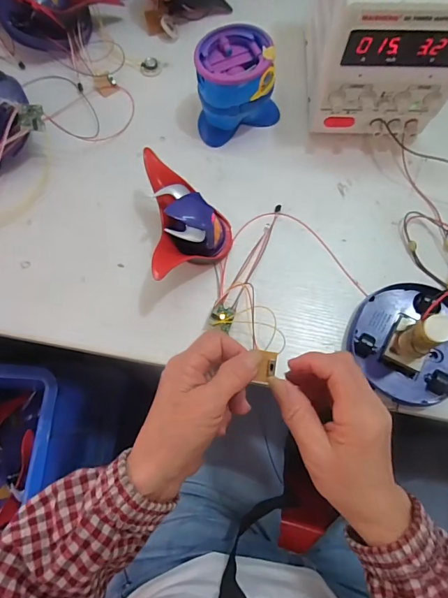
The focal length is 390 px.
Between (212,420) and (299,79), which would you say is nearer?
(212,420)

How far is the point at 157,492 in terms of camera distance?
27.4cm

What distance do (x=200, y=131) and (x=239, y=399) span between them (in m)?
0.310

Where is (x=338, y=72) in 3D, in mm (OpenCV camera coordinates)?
(107, -212, 367)

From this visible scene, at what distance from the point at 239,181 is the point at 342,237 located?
129 millimetres

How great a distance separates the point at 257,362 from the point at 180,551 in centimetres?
28.3

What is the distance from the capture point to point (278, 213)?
1.390ft

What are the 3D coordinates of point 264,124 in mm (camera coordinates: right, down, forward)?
(49, -208, 467)

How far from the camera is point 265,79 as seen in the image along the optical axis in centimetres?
39.6

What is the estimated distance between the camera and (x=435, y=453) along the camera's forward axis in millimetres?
586

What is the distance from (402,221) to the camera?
0.420 meters

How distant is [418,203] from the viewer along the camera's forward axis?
426mm

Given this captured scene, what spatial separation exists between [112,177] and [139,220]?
60 mm

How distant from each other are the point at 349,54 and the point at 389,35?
0.107 ft

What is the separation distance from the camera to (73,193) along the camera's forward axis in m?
0.430

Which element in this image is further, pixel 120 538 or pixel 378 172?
pixel 378 172

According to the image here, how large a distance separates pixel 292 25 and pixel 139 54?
7.72 inches

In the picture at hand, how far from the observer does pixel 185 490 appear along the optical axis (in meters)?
0.477

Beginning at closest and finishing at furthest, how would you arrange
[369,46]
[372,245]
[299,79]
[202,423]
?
[202,423] < [369,46] < [372,245] < [299,79]

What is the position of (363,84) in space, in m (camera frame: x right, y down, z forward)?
(0.133, -0.206, 0.376)

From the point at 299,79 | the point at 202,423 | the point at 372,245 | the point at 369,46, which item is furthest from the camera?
the point at 299,79

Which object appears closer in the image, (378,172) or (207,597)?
(207,597)

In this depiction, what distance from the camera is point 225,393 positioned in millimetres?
280
